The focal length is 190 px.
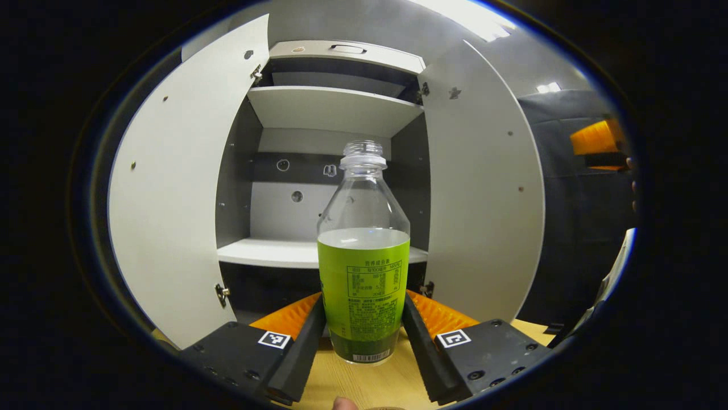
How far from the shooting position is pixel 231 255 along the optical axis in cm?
28.3

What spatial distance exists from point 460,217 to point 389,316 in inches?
11.32

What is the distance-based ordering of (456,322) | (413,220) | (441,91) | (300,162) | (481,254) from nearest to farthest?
(456,322) → (481,254) → (441,91) → (413,220) → (300,162)

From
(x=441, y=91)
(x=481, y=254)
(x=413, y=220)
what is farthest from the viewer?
(x=413, y=220)

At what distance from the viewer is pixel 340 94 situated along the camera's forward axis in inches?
15.59

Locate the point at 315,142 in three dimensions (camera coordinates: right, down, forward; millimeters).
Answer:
(-172, -272, 616)

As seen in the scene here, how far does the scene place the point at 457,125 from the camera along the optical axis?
0.31 metres

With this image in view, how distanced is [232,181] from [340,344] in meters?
0.46

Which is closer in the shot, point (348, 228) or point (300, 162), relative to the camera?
point (348, 228)

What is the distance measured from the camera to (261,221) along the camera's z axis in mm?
551

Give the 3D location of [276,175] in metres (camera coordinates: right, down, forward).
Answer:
(-0.296, -0.126, 0.570)

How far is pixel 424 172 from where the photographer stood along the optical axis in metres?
0.46

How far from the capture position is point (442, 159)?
0.38 metres

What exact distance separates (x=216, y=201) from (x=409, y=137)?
58.0 centimetres

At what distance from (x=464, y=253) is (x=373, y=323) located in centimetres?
27.6

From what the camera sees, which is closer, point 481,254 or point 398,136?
point 481,254

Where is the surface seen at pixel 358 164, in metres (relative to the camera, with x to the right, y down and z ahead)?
(-0.003, -0.031, 0.110)

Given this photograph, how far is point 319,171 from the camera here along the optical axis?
0.62 m

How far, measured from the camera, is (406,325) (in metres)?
0.10

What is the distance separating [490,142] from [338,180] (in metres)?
0.50

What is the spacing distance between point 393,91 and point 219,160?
63.7cm

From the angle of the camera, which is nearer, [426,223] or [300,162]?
[426,223]

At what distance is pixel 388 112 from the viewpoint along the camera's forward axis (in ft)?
1.61
